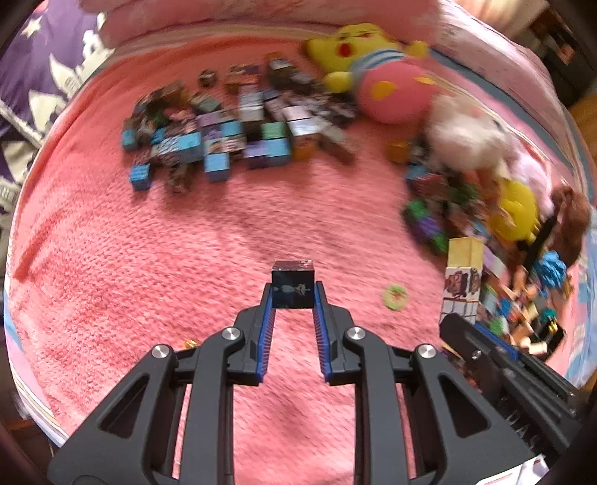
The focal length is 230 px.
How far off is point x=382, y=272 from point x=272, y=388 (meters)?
0.141 meters
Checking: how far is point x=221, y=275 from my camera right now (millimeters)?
191 millimeters
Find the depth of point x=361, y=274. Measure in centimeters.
19.8 centimeters
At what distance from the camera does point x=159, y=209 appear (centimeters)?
20.1 centimeters
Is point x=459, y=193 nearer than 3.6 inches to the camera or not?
no
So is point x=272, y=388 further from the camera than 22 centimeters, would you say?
no
